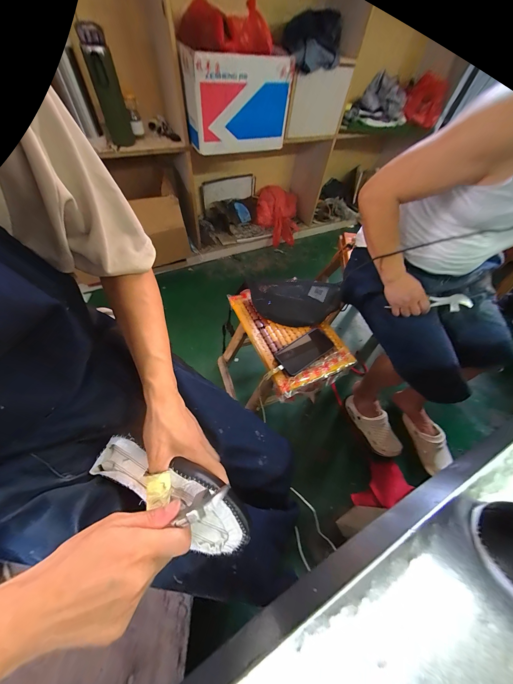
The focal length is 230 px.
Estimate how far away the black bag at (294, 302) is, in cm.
71.0
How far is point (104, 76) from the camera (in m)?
0.77
